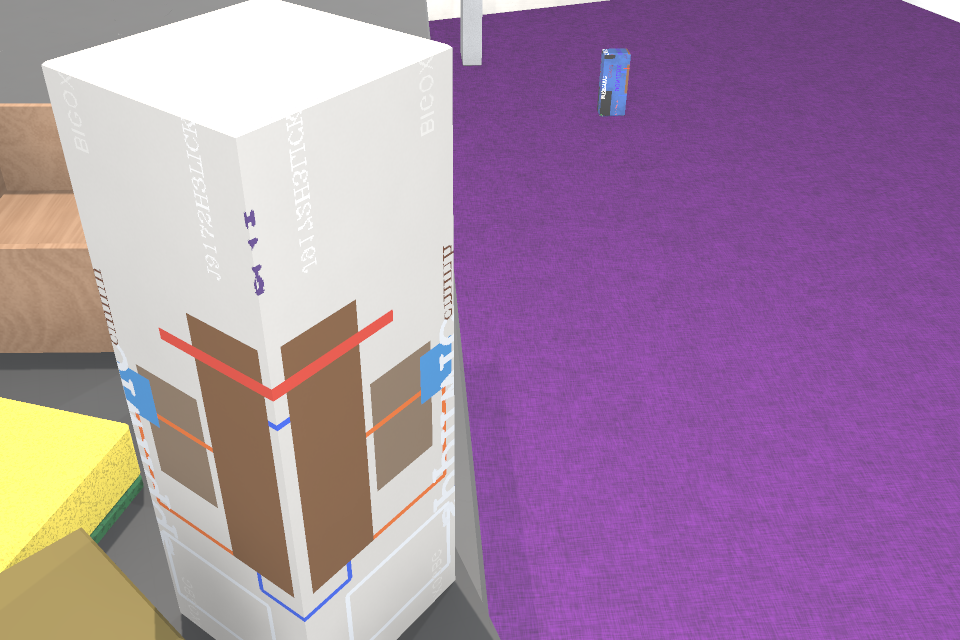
1. Could you figure out which of the spot at pixel (192, 591) and the box at (279, 306) is farther away?
the spot at pixel (192, 591)
2. Measure the spot at pixel (398, 409) to the box at (279, 306), straight line. Roughly is fine.
3in
3. Based on this photo, what's the distance between the spot at pixel (187, 298) and the spot at pixel (941, 83)? Roughly is fine.
142in
4. How much farther from the camera is the spot at pixel (941, 83) than the spot at pixel (398, 409)? Roughly is fine.
120in
5. Can you tell how far the spot at pixel (561, 240) is from the camera? Roughly is fine.
94in
6. How far is the spot at pixel (40, 622) from where the picture was taken? Roughly is fine.
10in
7. So how far away from us is the spot at pixel (187, 298) in this picture? Roughly is fine.
9in
